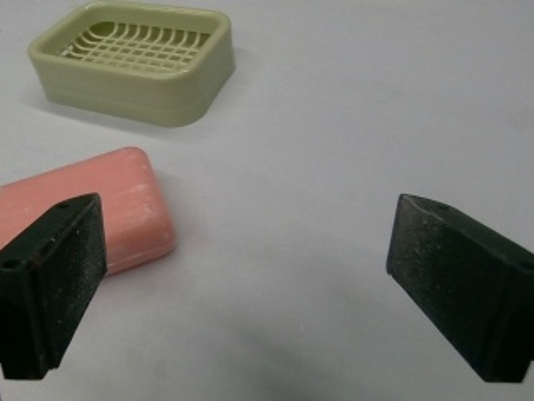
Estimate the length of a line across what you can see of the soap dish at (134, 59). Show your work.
Actual size ≈ 13.3 cm
Opposite edges: (28, 51), (232, 73)
Apparent size = √((232 − 28)² + (73 − 51)²) = 205 px
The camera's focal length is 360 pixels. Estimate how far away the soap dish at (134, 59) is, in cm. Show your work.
Distance from the camera = focal length × actual size ÷ apparent size = 360 × 13.3 ÷ 205 = 23.4 cm
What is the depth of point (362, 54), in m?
0.254
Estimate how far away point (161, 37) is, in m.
0.260
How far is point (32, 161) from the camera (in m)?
0.214
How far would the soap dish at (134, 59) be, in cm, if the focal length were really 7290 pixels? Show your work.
Distance from the camera = focal length × actual size ÷ apparent size = 7290 × 13.3 ÷ 205 = 473.0 cm
